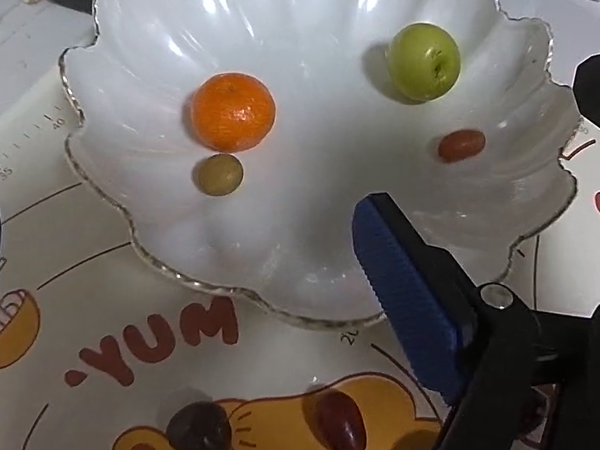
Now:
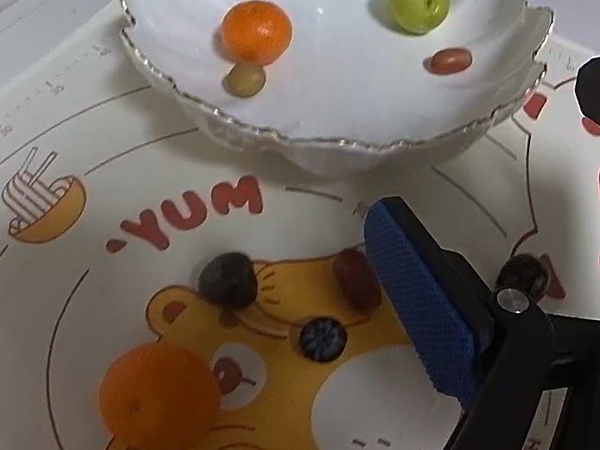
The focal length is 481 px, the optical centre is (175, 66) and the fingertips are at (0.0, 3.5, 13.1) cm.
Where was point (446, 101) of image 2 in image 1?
[454, 196]
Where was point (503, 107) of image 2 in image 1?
[519, 209]
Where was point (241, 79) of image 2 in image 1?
[213, 177]
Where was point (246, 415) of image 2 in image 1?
out of view
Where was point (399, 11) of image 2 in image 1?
[402, 79]
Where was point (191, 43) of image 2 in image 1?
[155, 126]
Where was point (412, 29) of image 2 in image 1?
[415, 98]
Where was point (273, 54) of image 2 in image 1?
[253, 140]
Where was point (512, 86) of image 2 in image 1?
[531, 185]
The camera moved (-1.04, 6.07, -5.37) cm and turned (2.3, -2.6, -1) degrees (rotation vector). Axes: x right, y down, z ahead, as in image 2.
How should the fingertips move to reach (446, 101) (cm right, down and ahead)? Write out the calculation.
Match in image 1: (454, 196)
Lens distortion: too large to triangulate
Depth ≈ 27.1 cm
Right of the camera ≈ 17.3 cm
Down from the camera ≈ 2.2 cm
Offset = (right, down, depth) − fingertips = (17.3, 2.2, 27.1) − (0.0, 3.5, 13.1) = (17.3, -1.3, 14.0) cm
Between the fingers? no
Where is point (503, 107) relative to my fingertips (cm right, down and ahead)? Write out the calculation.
Match in image 1: (519, 209)
Lens distortion: too large to triangulate
Depth ≈ 19.7 cm
Right of the camera ≈ 16.2 cm
Down from the camera ≈ 2.0 cm
Offset = (right, down, depth) − fingertips = (16.2, 2.0, 19.7) − (0.0, 3.5, 13.1) = (16.2, -1.5, 6.6) cm
Between the fingers? no
